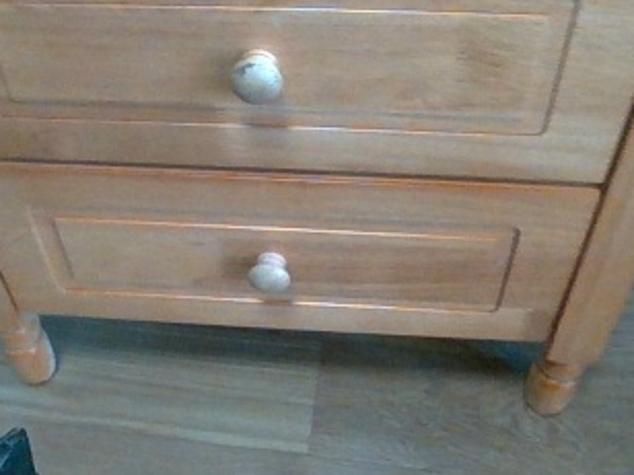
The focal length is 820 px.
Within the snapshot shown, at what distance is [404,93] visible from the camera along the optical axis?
412 mm

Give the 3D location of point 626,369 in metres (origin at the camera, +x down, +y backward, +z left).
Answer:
(0.107, -0.669, -0.251)

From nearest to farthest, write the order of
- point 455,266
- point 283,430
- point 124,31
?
1. point 124,31
2. point 455,266
3. point 283,430

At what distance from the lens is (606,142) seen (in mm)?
427

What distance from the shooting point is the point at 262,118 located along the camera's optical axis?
431mm

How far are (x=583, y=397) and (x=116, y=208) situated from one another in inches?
15.59

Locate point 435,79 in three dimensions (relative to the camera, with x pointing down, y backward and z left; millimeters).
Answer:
(-77, -405, -57)

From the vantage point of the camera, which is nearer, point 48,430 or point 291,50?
point 291,50

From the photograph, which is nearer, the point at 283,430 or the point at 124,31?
the point at 124,31

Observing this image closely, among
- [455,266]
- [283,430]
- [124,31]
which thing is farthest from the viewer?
[283,430]

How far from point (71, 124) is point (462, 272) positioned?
0.248 meters

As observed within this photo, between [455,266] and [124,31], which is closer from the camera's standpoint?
[124,31]

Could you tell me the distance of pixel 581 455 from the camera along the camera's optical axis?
0.617m

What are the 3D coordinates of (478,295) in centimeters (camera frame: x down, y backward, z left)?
(3.7, -52.6, -10.3)

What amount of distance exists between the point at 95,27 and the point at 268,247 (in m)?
0.172

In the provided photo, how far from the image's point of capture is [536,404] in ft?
2.080

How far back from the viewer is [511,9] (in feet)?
1.227

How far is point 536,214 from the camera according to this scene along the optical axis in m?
0.468

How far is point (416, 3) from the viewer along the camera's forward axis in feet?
1.230

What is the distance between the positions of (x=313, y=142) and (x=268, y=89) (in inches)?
2.13

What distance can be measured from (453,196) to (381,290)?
9.6cm

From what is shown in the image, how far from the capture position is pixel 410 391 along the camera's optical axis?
656mm
